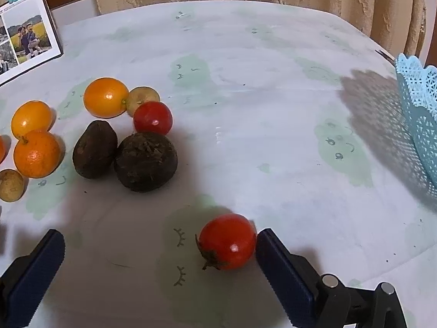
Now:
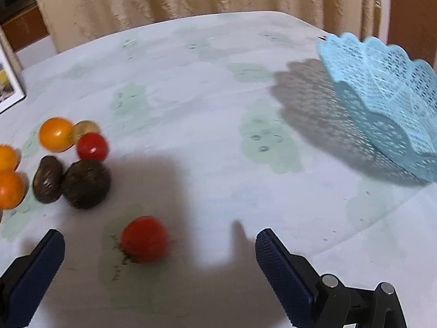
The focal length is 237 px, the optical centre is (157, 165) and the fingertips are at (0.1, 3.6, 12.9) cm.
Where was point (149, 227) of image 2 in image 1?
[239, 227]
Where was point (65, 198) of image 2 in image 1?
[117, 175]
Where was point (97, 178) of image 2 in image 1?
[165, 157]
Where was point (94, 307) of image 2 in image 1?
[148, 317]
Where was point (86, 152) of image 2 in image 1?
[147, 123]
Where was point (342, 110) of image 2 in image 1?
[402, 132]
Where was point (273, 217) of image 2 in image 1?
[350, 232]
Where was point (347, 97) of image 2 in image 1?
[422, 124]
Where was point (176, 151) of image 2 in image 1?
[251, 140]
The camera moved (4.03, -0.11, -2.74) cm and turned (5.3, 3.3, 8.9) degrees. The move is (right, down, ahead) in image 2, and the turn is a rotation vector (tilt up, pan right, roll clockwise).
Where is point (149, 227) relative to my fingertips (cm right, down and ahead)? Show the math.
Match in image 1: (239, 227)
Lens distortion: small
With the camera's turn undone = (239, 227) rotated by (-5.3, -3.3, -8.9) degrees = (236, 237)
Parallax in x = 236 - 149 = 87 px
Pixels from centre = 236 - 157 = 79 px
Depth = (focal length × move right - pixels from centre × move ahead) / parallax = (237 × 4.03 - 79 × (-2.74)) / 87 = (955.11 - (-216.46)) / 87 = 1171.57 / 87 = 13.5 cm
Right of the camera = (x - centre x) × depth / focal length = (149 - 157) × 13.5 / 237 = -0.5 cm
Down from the camera = (y - centre y) × depth / focal length = (227 - 165) × 13.5 / 237 = 3.5 cm
Offset = (right, down, depth) - fingertips = (-0.5, 3.5, 13.5) - (0.1, 3.6, 12.9) = (-0.6, -0.1, 0.6) cm
Between the fingers? yes
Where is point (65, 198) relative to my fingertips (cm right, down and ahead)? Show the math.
Match in image 1: (117, 175)
Lens distortion: too large to triangulate
Estimated depth ≈ 17.1 cm
Right of the camera ≈ -7.1 cm
Down from the camera ≈ 2.5 cm
Offset = (right, down, depth) - fingertips = (-7.1, 2.5, 17.1) - (0.1, 3.6, 12.9) = (-7.2, -1.1, 4.2) cm
Between the fingers? no
